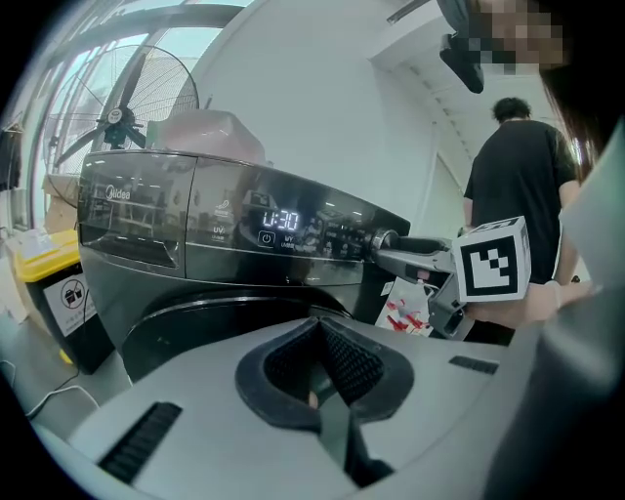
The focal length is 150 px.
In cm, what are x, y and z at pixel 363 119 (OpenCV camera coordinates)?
(38.0, -98.4, 88.8)

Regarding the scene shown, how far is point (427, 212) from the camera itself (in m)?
1.620

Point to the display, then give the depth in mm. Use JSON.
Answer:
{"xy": [279, 220], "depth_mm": 155}

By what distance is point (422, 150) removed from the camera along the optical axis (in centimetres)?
127.3

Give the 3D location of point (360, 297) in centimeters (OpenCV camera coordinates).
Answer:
(8.7, 9.4, 26.2)

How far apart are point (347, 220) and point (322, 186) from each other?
0.187 ft

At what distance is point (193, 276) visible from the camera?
131mm

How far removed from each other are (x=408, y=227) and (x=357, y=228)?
0.158 m

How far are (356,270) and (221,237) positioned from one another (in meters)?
0.196

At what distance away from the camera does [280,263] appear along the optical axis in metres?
0.169

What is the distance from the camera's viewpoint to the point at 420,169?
1333 mm

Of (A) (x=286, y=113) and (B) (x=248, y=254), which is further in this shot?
(A) (x=286, y=113)

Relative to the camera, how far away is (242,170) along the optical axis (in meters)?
0.126

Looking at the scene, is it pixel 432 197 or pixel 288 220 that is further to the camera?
pixel 432 197

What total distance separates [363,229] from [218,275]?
201mm

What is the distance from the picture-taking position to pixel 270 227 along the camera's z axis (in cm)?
15.2

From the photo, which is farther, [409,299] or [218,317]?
[409,299]

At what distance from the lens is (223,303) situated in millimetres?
136
